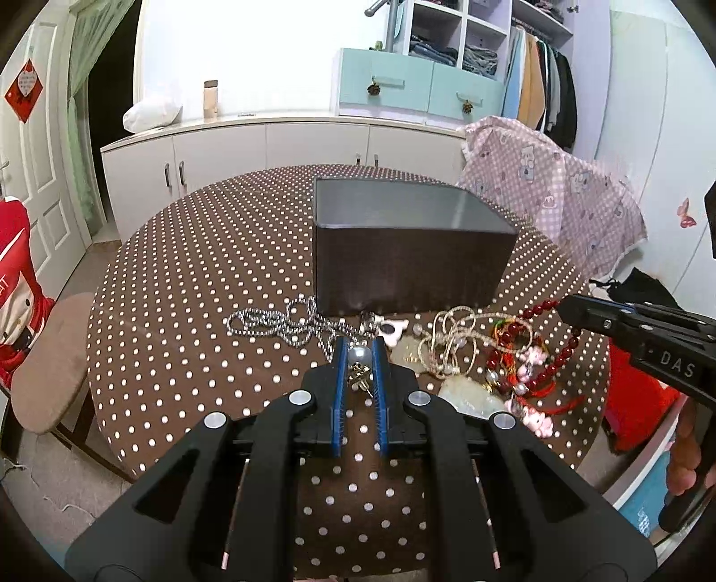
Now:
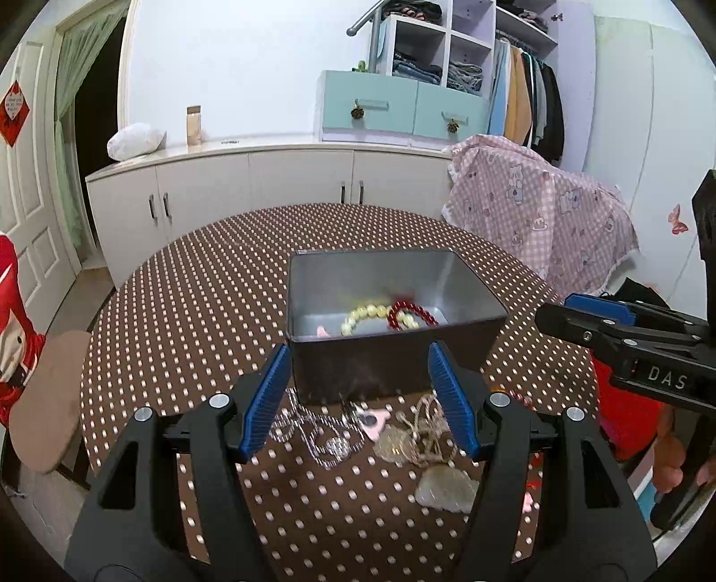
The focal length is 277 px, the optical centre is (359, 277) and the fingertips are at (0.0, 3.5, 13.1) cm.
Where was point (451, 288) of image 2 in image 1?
[467, 221]
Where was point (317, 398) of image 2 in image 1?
[334, 310]
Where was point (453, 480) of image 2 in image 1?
[472, 393]
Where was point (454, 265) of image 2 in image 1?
[470, 200]
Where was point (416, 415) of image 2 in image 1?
[433, 329]
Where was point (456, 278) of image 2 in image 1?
[472, 210]
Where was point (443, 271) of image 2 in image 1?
[460, 205]
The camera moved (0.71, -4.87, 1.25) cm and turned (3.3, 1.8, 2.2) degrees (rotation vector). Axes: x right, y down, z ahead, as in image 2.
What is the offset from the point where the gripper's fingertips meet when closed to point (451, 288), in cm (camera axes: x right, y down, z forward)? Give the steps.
In image 1: (467, 221)
Lens distortion: small
With the camera's turn undone = (467, 221) rotated by (-3.3, -1.8, -2.2) degrees = (454, 234)
Disparity in y = 234 - 288 = -54 px
Pixels from centre = 234 - 277 = -43 px
Depth = (focal length · move down - pixels from centre · move ahead) / disparity = (277 · (-4.87) - (-43) · 1.25) / (-54) = (-1348.99 - (-53.75)) / (-54) = -1295.24 / (-54) = 24.0 cm
Right of the camera ≈ 8.3 cm
Down from the camera ≈ 1.0 cm
From the fingertips = (right, down, depth) - fingertips = (8.3, 1.0, 24.0) - (0.0, 3.5, 13.1) = (8.3, -2.5, 10.9) cm
Between the fingers? no
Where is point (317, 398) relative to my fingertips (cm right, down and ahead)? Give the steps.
In image 1: (334, 310)
Lens distortion: too large to triangulate
Estimated depth ≈ 16.4 cm
Right of the camera ≈ -2.7 cm
Down from the camera ≈ 7.8 cm
From the fingertips = (right, down, depth) - fingertips = (-2.7, 7.8, 16.4) - (0.0, 3.5, 13.1) = (-2.7, 4.3, 3.3) cm
Between the fingers? no
